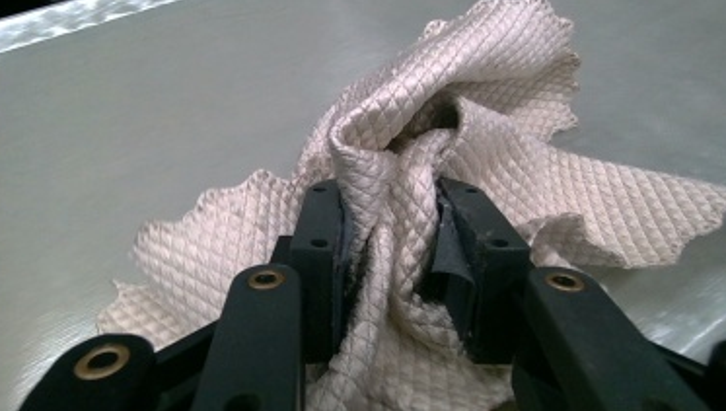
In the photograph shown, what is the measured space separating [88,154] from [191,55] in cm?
6.5

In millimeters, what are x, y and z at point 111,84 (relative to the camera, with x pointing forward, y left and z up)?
(176, 107, 51)

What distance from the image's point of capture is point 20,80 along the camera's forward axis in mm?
180

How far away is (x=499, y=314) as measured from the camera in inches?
2.97

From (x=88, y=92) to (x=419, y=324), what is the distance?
6.64 inches

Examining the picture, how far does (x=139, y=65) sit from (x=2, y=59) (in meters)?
0.070

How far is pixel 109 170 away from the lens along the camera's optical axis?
5.82 inches

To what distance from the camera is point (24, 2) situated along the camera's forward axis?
139.1 centimetres

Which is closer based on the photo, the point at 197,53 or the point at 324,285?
the point at 324,285

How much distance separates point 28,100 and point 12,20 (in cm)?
7.1

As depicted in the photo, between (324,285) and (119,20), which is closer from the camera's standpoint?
(324,285)

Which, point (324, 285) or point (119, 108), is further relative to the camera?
point (119, 108)

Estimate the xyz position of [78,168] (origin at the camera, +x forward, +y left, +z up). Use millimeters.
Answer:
(148, 102, 13)

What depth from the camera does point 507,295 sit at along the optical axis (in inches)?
2.93

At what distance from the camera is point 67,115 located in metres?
0.164

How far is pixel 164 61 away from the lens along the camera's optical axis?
0.606ft

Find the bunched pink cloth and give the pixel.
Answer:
(489, 145)

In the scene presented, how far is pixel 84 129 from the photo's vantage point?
0.159m
